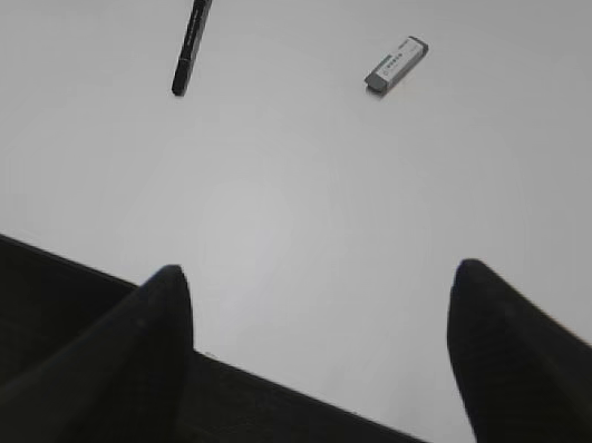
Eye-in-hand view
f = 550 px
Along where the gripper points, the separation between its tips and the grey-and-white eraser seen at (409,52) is 31.3cm.
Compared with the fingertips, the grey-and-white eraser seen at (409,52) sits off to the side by 7.0cm to the right.
